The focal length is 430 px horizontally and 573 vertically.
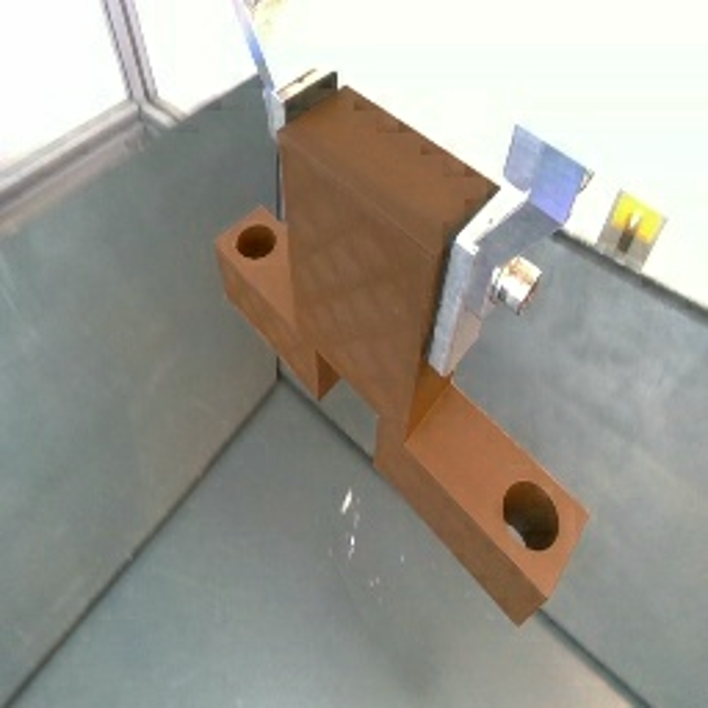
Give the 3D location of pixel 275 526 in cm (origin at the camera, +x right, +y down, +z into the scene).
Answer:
(-6.2, 11.2, 38.1)

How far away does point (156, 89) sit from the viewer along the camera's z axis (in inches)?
30.82

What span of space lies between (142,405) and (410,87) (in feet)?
1.287

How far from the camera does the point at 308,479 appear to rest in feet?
1.321

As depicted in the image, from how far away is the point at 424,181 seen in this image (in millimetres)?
115

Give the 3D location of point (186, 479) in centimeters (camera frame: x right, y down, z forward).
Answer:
(-14.4, 8.4, 39.2)

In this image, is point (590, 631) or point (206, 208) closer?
point (590, 631)

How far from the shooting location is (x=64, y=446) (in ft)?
1.091

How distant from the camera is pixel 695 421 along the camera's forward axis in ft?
0.956

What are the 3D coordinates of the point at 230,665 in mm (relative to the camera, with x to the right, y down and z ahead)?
(-88, 176, 328)

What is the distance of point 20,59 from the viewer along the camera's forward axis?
0.620 m

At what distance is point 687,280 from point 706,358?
5.2cm

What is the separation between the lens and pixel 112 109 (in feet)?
2.421

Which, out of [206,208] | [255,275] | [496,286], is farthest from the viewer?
[206,208]

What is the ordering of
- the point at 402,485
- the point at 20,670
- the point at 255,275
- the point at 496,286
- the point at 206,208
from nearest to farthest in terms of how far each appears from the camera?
the point at 496,286 → the point at 402,485 → the point at 255,275 → the point at 20,670 → the point at 206,208

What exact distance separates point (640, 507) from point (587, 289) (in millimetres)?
125

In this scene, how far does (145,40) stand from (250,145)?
1.579 feet

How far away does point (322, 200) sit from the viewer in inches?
4.95

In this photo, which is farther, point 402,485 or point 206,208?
point 206,208

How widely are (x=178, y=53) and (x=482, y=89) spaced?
54.1 centimetres

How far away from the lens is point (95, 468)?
1.135 ft

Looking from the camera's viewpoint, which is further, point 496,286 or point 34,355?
point 34,355

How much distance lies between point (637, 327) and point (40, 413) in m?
0.439
